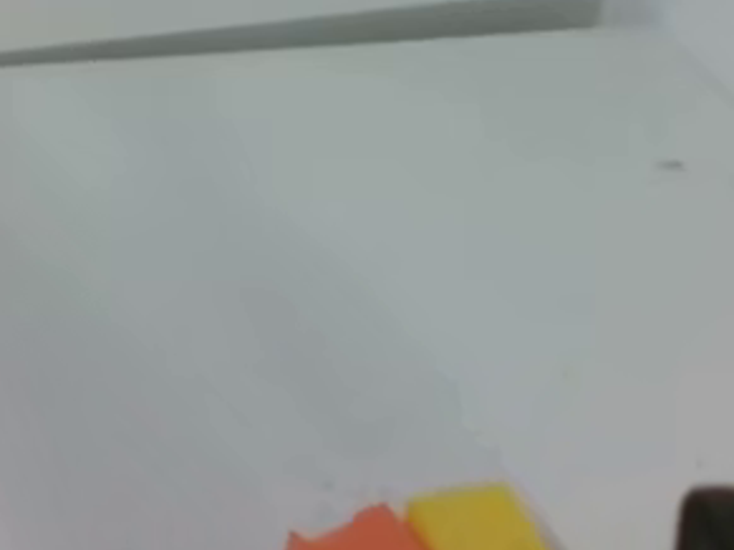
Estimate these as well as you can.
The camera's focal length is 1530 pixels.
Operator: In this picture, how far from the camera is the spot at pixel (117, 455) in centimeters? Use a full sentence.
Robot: The spot at pixel (117, 455) has a depth from the camera of 52.7 centimetres.
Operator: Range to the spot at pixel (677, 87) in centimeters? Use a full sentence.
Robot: The camera is separated from the spot at pixel (677, 87) by 79.0 centimetres.
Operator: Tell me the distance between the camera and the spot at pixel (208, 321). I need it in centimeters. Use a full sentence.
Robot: The range from the camera to the spot at pixel (208, 321) is 58.7 centimetres.
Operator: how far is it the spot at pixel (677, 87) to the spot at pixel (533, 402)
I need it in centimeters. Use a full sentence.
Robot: A straight line from the spot at pixel (677, 87) to the spot at pixel (533, 402) would be 27.0 centimetres long.
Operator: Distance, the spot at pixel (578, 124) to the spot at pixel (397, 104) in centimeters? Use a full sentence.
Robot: Taking depth into account, the spot at pixel (578, 124) and the spot at pixel (397, 104) are 8.9 centimetres apart.
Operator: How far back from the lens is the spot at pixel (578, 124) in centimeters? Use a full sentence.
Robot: The z-distance from the camera to the spot at pixel (578, 124) is 74.5 centimetres.
